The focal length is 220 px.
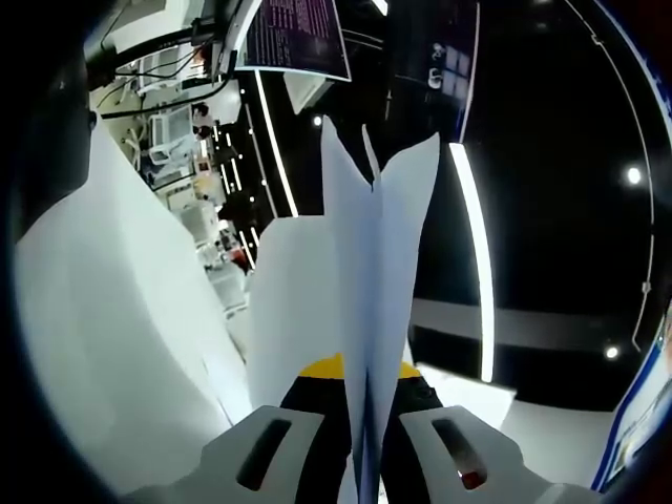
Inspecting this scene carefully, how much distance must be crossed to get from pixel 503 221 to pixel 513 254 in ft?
1.154

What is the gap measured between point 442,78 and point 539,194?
1.682 metres

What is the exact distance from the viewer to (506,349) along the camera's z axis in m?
2.071

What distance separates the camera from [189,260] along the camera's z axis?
461 mm

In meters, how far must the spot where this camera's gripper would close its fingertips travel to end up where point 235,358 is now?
0.557

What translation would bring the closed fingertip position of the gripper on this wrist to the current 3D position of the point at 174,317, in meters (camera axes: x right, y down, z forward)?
(-0.200, 0.023, 0.057)

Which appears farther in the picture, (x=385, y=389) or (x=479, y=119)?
(x=479, y=119)

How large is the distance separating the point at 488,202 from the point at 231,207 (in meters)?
2.833

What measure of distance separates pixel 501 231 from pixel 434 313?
1490 mm

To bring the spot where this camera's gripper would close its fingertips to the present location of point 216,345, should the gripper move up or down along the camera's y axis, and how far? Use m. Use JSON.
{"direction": "down", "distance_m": 0.131}

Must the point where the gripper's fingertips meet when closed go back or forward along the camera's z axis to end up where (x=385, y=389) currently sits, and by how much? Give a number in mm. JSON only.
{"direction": "back", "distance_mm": 60}

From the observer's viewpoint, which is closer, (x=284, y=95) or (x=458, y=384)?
(x=458, y=384)

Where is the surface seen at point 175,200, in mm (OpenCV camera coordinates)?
(-2746, -813, 2516)

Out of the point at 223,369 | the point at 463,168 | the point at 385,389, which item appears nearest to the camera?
the point at 385,389

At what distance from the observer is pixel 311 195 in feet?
12.414

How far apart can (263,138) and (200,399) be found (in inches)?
210.37

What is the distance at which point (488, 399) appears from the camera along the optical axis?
6.821ft

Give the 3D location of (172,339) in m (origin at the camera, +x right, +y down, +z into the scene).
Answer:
(-0.173, 0.083, 0.146)

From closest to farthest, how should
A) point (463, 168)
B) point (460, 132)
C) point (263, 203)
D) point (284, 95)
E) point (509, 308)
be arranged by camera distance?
point (460, 132) < point (463, 168) < point (509, 308) < point (284, 95) < point (263, 203)

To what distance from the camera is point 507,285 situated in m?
1.904

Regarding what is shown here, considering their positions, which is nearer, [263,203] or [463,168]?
[463,168]

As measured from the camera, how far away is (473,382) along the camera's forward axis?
249.9cm

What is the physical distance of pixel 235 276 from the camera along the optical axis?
2.244 meters

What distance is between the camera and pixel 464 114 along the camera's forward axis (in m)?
0.548

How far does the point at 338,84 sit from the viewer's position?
7.834 feet

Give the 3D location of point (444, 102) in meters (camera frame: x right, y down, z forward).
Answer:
(0.262, -0.438, 0.497)

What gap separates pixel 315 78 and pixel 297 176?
6.493 feet
